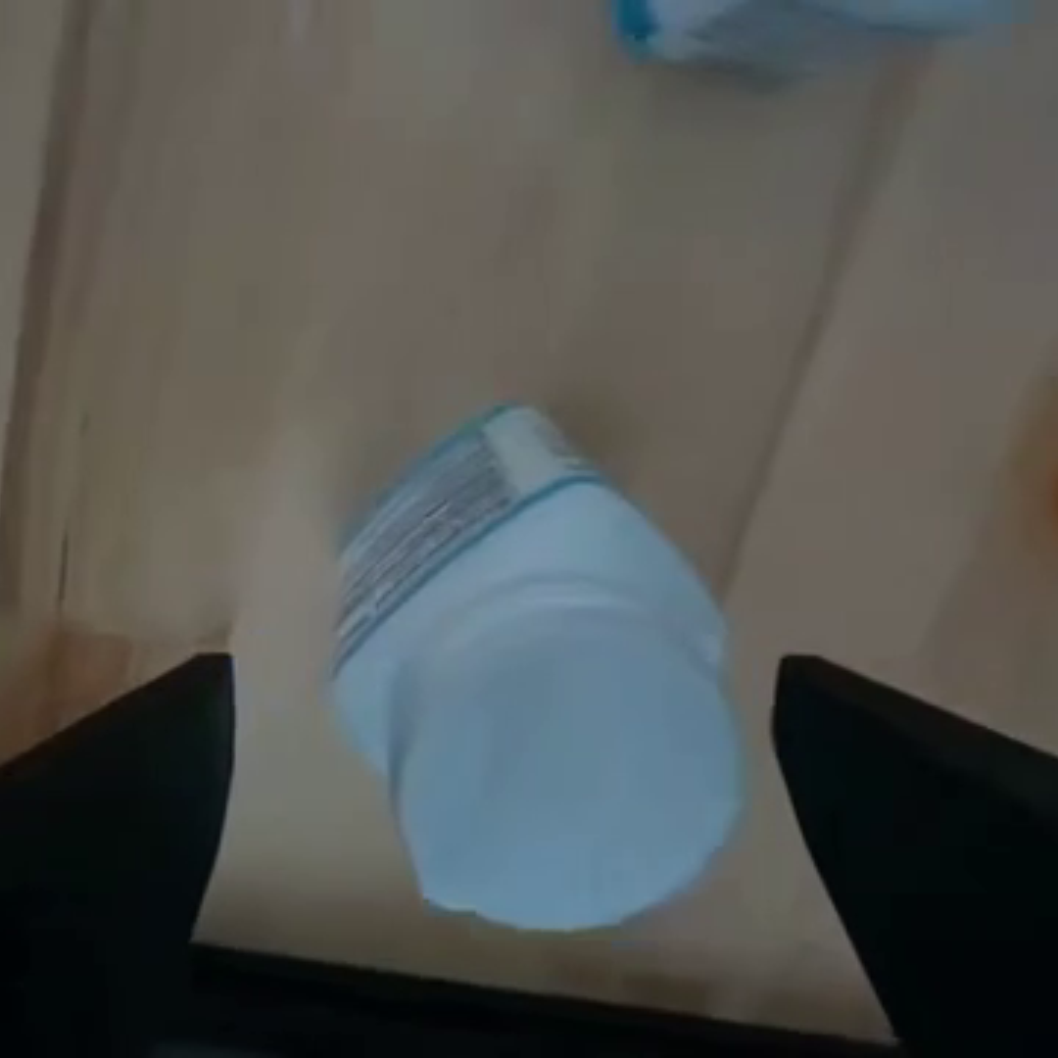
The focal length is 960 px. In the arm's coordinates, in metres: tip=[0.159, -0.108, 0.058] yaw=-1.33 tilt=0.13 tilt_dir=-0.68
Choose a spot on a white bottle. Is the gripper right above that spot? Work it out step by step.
White bottle: pixel (530, 621)
Where the gripper would land: (517, 704)
Error right in the image: about 0.000 m
Error up in the image: about 0.010 m
Image right, in the arm's axes = (cos(yaw), sin(yaw)) = (cos(-1.33), sin(-1.33)) = (0.238, -0.971)
Image up, in the arm's axes = (-sin(yaw), cos(yaw)) = (0.971, 0.238)
Move = error right * image right + error up * image up = 0.000 * (0.238, -0.971) + 0.010 * (0.971, 0.238) = (0.010, 0.002) m
Goal = tip + move = (0.159, -0.108) + (0.010, 0.002) = (0.169, -0.106) m
Distance to move = sqrt(0.010^2 + 0.002^2) = 0.010 m
Lined up (within 0.02 m)? 0.010 < 0.02, so yes
